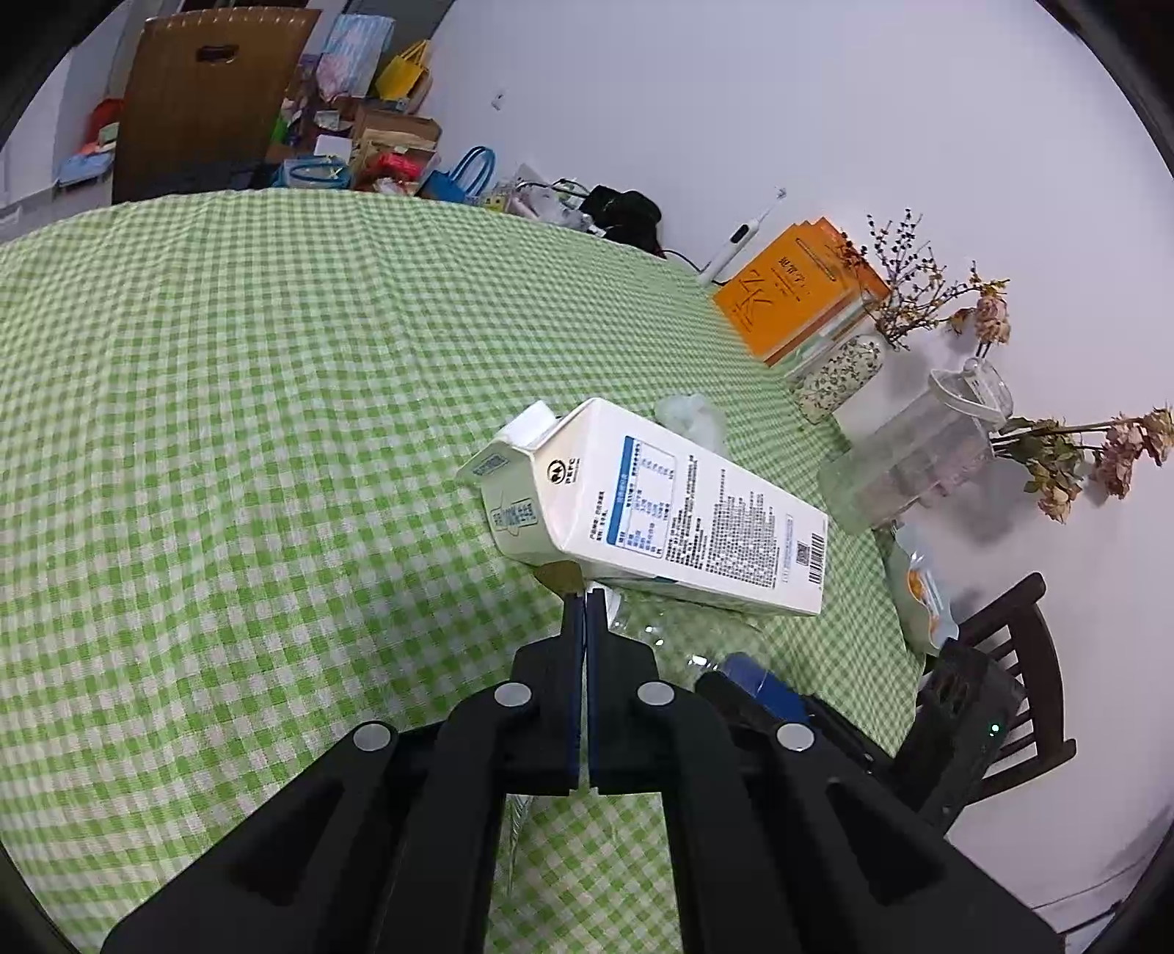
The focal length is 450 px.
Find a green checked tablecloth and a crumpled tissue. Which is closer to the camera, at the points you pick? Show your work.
Green checked tablecloth: pixel (257, 412), depth ≈ 19.0 cm
Crumpled tissue: pixel (687, 414), depth ≈ 36.3 cm
Depths: 19.0 < 36.3
Closer: green checked tablecloth
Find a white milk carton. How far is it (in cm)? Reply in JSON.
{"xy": [653, 506], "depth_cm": 19.6}
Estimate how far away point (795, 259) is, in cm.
59.6
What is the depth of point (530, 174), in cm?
111.6
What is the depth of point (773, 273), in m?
0.625
